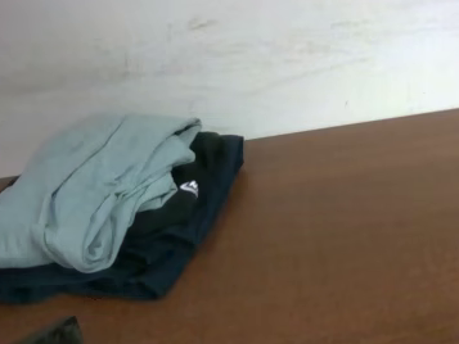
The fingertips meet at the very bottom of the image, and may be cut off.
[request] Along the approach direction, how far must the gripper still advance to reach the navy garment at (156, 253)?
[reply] It's 233 mm.
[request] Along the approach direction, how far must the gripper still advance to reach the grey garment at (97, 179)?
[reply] It's 282 mm.
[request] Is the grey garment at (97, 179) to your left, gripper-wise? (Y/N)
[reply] Y
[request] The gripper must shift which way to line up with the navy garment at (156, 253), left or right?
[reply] Left, judging by the image.
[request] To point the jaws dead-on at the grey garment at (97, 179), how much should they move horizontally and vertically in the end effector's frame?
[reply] Move 180 mm left and 92 mm down.
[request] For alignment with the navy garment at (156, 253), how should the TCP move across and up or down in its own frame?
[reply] The gripper should go 117 mm left and 141 mm down.
